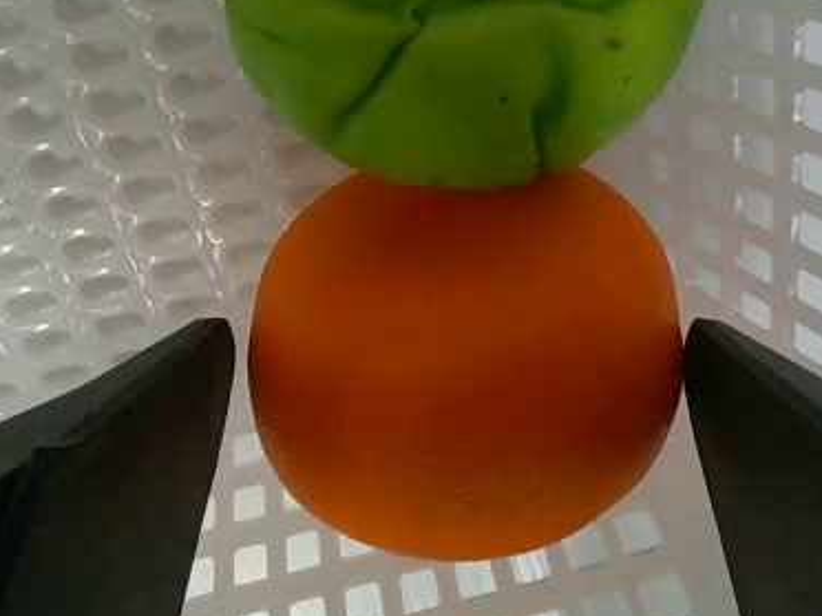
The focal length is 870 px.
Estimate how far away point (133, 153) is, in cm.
17.3
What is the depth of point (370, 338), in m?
0.12
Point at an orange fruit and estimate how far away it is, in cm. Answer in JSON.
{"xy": [456, 356], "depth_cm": 12.0}
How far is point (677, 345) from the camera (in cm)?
13.5
